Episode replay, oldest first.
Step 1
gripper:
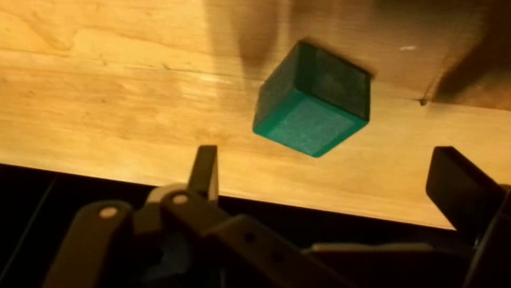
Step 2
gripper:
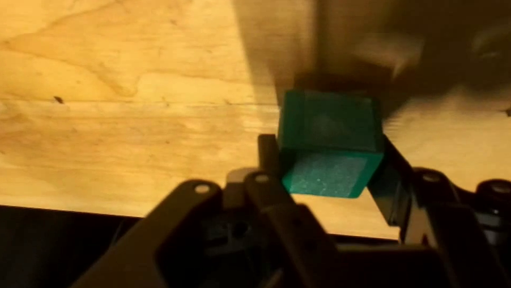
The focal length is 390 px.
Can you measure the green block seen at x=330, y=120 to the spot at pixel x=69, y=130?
about 16.8 cm
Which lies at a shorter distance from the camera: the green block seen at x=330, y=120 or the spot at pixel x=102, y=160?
the green block seen at x=330, y=120
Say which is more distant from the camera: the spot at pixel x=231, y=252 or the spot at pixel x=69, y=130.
the spot at pixel x=69, y=130
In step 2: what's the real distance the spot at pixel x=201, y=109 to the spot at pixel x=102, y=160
about 10.0 cm
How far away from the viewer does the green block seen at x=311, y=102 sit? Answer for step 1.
about 15.6 cm
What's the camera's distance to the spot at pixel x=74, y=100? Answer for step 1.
about 23.4 cm
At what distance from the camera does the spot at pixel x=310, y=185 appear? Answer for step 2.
about 16.1 cm
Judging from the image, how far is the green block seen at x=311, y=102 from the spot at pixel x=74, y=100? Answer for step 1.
about 15.2 cm
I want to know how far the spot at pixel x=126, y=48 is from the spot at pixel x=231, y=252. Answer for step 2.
about 10.7 cm
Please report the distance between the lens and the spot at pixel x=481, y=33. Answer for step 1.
about 15.1 cm
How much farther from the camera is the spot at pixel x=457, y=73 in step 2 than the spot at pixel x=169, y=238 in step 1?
4.5 cm
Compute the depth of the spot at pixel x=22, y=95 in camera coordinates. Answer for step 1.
about 23.8 cm
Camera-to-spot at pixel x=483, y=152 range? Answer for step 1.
about 21.3 cm
